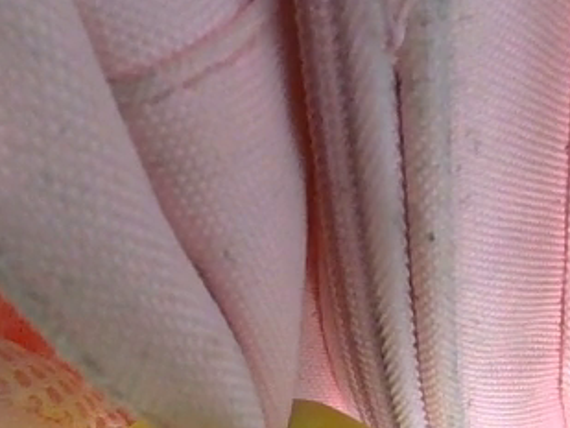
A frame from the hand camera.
depth from camera for the point at x=192, y=353
Reply in plain English.
Roughly 64mm.
Is the point at x=401, y=375 further back in the scene than the point at x=185, y=163? (Y/N)
Y
What is the distance between the camera and the point at x=109, y=52? Reply in plain English.
Approximately 61mm.
